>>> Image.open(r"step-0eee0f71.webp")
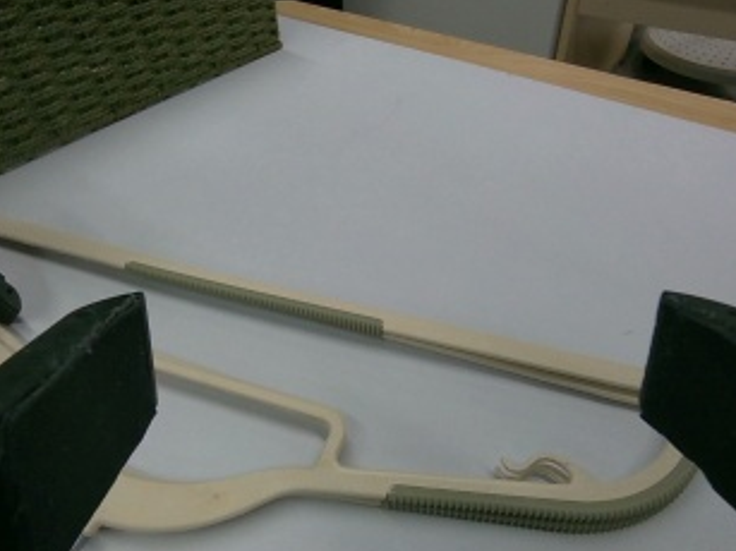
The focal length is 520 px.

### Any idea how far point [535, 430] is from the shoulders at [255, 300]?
14.6 centimetres.

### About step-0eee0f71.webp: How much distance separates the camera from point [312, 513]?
18.9 centimetres.

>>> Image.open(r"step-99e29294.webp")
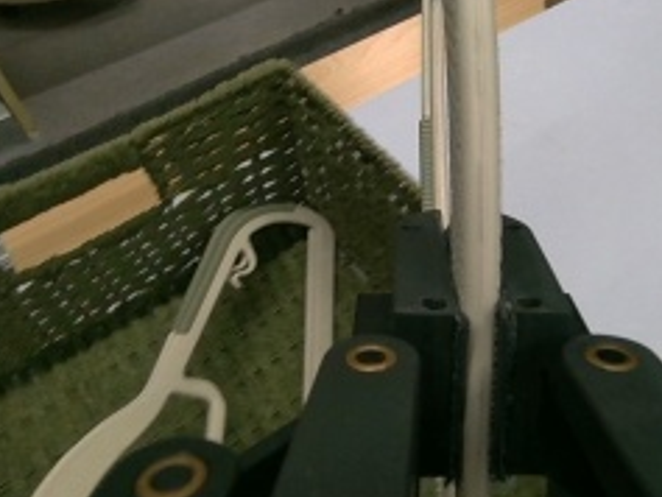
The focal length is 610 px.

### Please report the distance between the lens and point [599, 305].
34.7 centimetres.

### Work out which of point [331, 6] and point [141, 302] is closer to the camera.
Point [141, 302].

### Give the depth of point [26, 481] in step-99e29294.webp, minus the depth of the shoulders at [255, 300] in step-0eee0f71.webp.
5.1 centimetres.

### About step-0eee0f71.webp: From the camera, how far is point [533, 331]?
24.7 centimetres.

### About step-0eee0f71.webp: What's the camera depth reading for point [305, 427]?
21.5 centimetres.

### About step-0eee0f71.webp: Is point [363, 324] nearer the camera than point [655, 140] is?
Yes.

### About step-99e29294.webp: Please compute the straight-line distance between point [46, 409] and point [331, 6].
148.5 centimetres.

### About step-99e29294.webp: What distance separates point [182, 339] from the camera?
29.8 centimetres.

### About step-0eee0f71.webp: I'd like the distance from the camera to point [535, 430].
21.0 centimetres.

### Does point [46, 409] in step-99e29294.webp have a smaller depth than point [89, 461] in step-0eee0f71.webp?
No.

